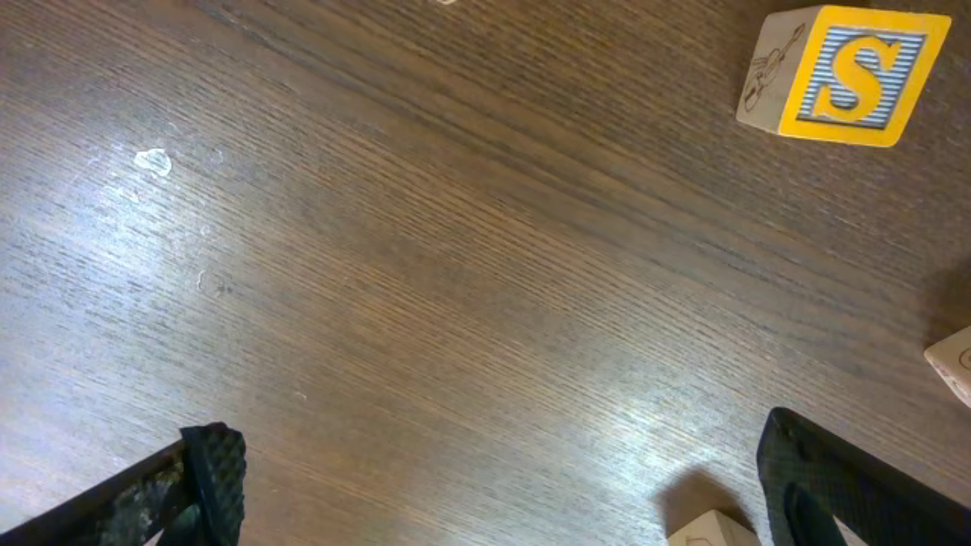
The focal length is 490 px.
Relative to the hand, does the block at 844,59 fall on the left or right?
right
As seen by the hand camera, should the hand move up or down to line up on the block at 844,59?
up
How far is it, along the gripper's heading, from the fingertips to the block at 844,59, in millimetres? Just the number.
58
